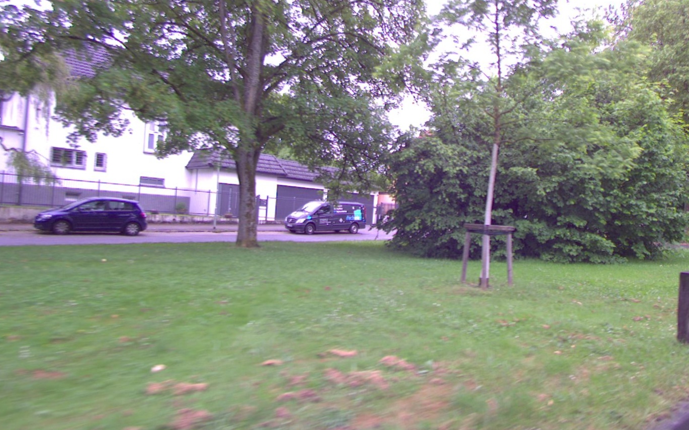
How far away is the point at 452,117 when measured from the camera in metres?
14.2

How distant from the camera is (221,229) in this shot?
2706 centimetres

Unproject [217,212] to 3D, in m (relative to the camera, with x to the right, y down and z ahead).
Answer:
(-8.09, -0.17, 33.04)

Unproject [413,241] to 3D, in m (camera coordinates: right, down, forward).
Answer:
(2.48, 0.90, 17.67)

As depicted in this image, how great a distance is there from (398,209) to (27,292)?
1287 centimetres

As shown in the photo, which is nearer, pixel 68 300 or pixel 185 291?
pixel 68 300

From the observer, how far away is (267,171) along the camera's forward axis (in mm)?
34487

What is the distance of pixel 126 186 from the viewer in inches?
1289

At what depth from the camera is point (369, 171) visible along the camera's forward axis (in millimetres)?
20499

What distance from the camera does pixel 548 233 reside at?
13.7m

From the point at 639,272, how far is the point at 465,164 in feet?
18.7

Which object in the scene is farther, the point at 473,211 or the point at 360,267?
the point at 473,211

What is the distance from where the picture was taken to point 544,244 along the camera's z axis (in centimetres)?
1455

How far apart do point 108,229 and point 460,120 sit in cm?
1560

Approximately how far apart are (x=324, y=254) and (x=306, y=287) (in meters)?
6.88

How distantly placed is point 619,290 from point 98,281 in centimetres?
828

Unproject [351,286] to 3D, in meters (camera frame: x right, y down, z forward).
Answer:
(0.12, 1.06, 7.77)

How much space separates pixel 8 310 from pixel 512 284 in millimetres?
6835

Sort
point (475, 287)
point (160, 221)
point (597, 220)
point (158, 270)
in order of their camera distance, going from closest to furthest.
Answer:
point (475, 287)
point (158, 270)
point (597, 220)
point (160, 221)

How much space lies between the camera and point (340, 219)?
2943 cm

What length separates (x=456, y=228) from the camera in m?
14.7

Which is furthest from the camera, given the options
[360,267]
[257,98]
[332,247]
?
[332,247]

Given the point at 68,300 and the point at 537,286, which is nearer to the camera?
the point at 68,300
